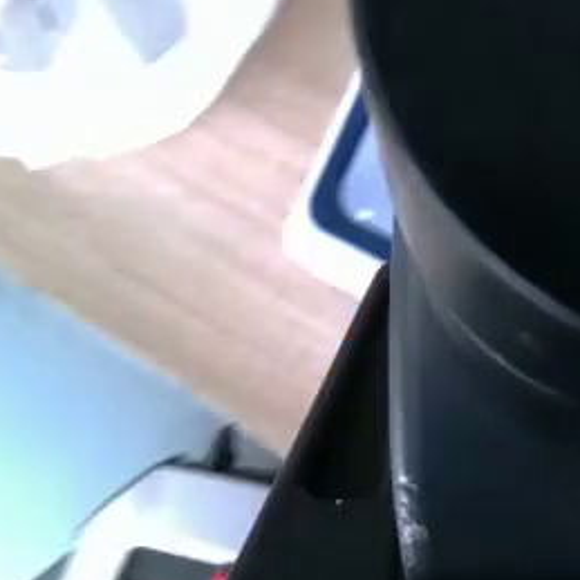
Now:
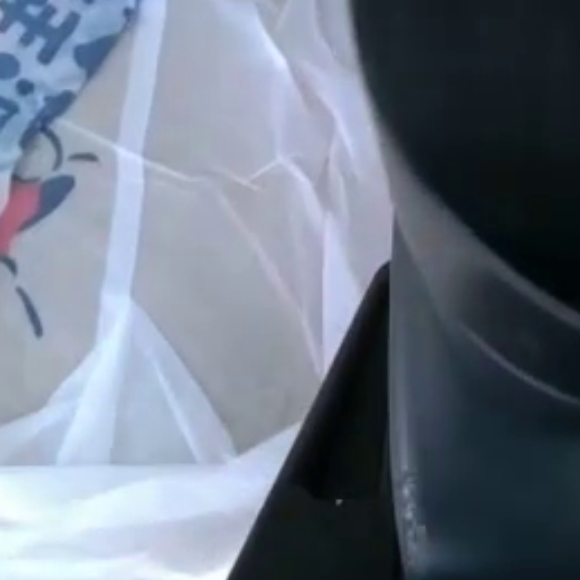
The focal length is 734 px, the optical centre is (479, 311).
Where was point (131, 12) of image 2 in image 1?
out of view
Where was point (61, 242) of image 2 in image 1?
out of view
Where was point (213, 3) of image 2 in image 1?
out of view
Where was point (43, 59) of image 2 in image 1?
out of view
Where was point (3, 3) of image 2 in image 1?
out of view
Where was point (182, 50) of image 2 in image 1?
out of view
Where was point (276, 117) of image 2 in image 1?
out of view
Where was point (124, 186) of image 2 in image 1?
out of view
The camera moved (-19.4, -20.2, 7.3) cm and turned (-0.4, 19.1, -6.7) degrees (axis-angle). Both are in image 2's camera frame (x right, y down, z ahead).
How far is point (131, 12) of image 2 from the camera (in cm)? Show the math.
Same point in image 1: out of view, so can't triangulate
Depth by eye ≈ 25.4 cm
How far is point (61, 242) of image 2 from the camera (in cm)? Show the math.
Same point in image 1: out of view, so can't triangulate
Depth by eye ≈ 24.1 cm
